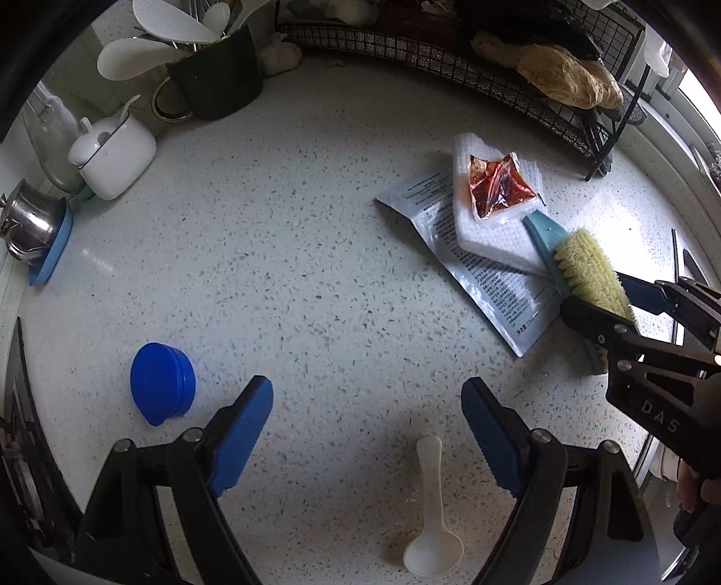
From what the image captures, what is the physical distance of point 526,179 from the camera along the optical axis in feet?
0.50

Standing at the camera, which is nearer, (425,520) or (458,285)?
(425,520)

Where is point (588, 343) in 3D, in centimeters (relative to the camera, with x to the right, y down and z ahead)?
(13.1, 2.4, 12.0)

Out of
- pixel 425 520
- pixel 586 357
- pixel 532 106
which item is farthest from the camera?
pixel 532 106

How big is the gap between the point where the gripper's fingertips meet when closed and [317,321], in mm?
35

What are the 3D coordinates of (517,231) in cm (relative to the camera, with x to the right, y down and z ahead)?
(8.7, -4.1, 13.6)

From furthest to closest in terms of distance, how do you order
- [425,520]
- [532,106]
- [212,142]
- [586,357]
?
[212,142], [532,106], [586,357], [425,520]

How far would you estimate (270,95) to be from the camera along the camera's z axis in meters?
0.21

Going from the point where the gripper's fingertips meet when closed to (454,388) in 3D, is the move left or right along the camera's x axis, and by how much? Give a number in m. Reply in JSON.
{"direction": "right", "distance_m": 0.045}

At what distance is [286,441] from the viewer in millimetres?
120

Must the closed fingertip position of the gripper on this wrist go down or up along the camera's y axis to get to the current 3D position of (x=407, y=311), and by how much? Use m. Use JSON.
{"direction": "up", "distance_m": 0.030}

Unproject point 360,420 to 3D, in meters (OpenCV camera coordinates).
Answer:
(-0.002, 0.057, 0.123)

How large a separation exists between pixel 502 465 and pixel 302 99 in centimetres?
29.5

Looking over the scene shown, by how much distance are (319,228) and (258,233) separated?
0.127 ft

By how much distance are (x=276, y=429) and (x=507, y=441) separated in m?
0.10

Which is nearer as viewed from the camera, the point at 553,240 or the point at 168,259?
the point at 553,240

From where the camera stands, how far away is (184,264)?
0.15m

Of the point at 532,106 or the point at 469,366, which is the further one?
the point at 532,106

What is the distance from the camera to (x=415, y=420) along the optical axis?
12.2 cm

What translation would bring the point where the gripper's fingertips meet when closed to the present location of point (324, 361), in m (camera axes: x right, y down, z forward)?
(-0.019, -0.006, 0.002)

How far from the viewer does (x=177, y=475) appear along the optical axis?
0.05 m

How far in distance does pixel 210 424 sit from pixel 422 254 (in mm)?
129

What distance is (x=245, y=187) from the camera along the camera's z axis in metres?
0.17

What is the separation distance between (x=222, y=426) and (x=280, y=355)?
0.06m

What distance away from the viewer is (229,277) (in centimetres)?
14.9

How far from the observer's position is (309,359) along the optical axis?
13.3 centimetres

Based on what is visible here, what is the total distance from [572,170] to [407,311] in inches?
8.00
